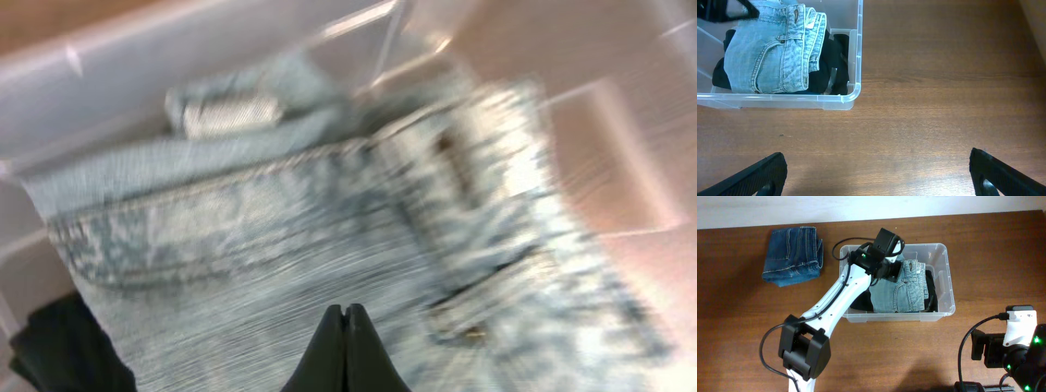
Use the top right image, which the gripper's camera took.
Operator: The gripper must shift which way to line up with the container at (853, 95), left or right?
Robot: left
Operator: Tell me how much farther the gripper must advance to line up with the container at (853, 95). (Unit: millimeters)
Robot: 212 mm
